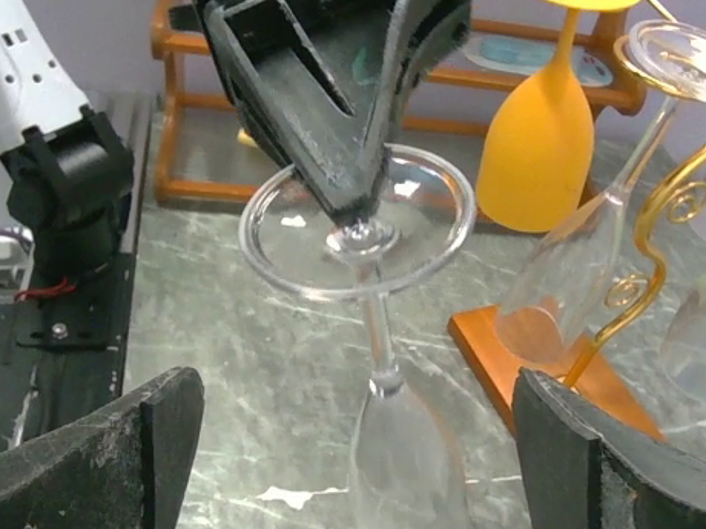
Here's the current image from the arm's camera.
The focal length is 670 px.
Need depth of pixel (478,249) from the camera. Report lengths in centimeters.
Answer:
Looks like 72.0 centimeters.
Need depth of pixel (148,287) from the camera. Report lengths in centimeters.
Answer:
Looks like 61.2 centimeters.
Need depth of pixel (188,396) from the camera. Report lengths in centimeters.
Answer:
Looks like 14.0 centimeters.
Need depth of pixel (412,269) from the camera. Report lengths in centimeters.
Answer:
Looks like 18.5 centimeters.
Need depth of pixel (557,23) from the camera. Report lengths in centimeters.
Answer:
Looks like 80.0 centimeters.
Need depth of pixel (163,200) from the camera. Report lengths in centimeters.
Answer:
Looks like 69.3 centimeters.
